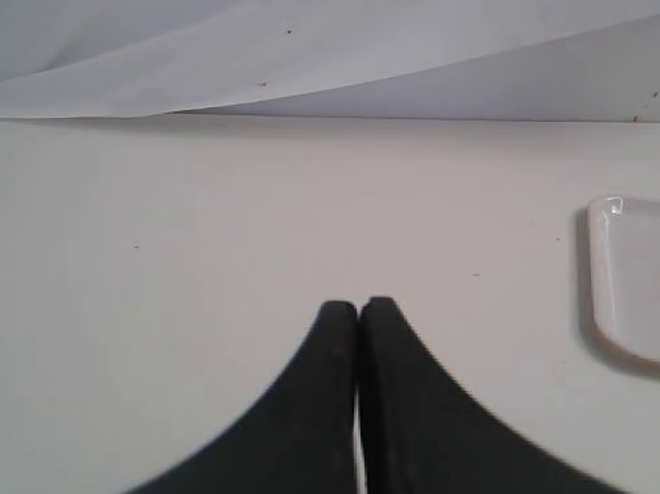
(1) In terms of distance from the camera, does point x=471, y=274 exceed point x=612, y=66? (Y/N)
Solution: N.
(2) What is the direct line distance between point x=612, y=66 and point x=471, y=274?
Solution: 31.6 cm.
(3) farther from camera: point x=3, y=390 or point x=118, y=152?
Solution: Point x=118, y=152.
(4) Camera distance of point x=650, y=395?
Solution: 35.9 cm.
(5) Would you say point x=448, y=335 sits under 100 cm away from the camera? (Y/N)
Solution: Y.
(6) Camera-to-point x=78, y=488 range?
Solution: 32.2 cm.
(7) So how far is point x=118, y=152 from point x=448, y=335?
Solution: 37.8 cm.
